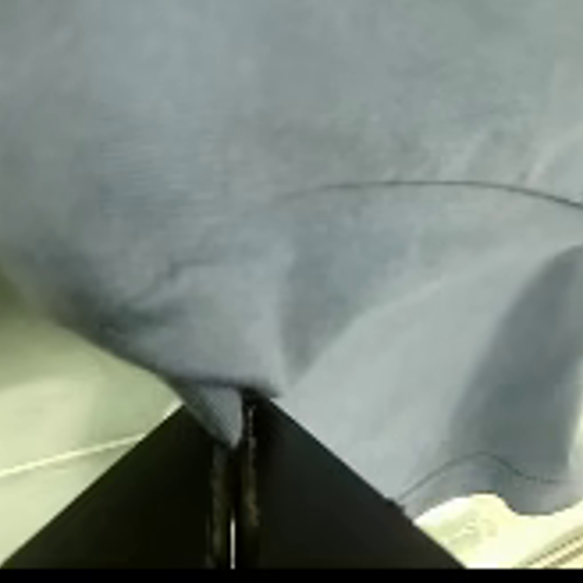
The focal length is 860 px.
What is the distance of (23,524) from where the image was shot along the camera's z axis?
17.3cm

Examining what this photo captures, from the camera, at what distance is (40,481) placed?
16.8cm

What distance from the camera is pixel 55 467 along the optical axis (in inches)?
6.60

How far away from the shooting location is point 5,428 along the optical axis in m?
0.154

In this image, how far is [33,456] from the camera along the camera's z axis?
163 millimetres
